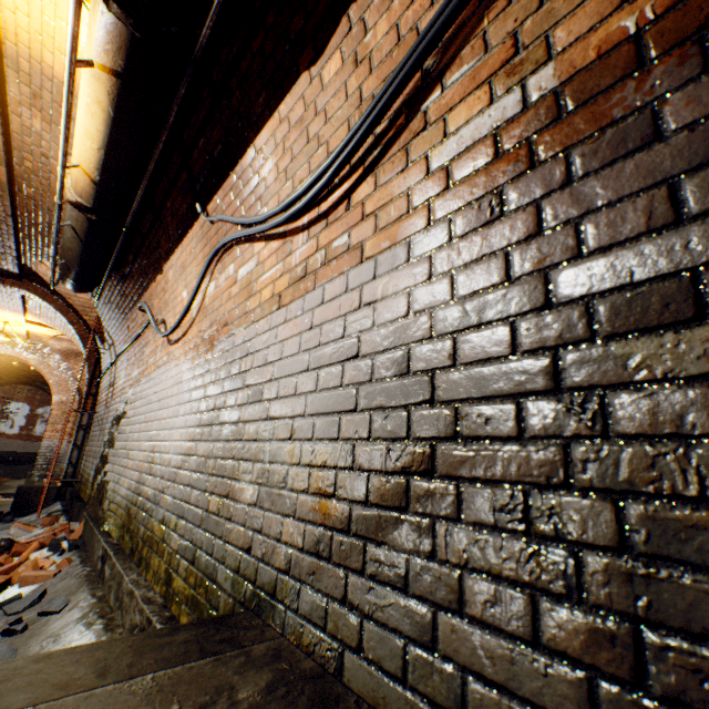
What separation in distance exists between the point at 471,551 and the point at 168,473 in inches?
97.9

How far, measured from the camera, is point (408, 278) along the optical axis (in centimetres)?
112

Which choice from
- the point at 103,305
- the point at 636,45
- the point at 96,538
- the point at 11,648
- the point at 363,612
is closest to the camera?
the point at 636,45

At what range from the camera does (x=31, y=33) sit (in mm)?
2955

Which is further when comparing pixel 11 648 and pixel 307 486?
pixel 11 648

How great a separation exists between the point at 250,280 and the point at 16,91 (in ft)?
12.1

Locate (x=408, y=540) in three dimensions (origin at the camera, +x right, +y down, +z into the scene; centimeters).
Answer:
(14, 48, 91)

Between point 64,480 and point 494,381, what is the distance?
8.13 metres

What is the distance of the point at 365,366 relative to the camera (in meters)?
1.19

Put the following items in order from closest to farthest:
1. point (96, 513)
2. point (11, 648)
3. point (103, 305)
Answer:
point (11, 648), point (96, 513), point (103, 305)

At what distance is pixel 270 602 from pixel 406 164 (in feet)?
5.39

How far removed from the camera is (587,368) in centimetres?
69

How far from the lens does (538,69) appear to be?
2.98ft

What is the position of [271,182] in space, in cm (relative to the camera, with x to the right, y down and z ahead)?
(-49, -102, 211)

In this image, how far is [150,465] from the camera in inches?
121

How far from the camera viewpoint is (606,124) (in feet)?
2.49

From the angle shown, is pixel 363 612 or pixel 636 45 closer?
pixel 636 45

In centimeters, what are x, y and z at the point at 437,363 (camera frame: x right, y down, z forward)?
(23, 3, 97)

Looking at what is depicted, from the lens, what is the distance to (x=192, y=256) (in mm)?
3219

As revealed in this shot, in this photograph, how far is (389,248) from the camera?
1.23 meters

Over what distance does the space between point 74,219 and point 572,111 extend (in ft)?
13.7

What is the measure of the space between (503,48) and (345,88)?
2.71ft

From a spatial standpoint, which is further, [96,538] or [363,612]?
[96,538]
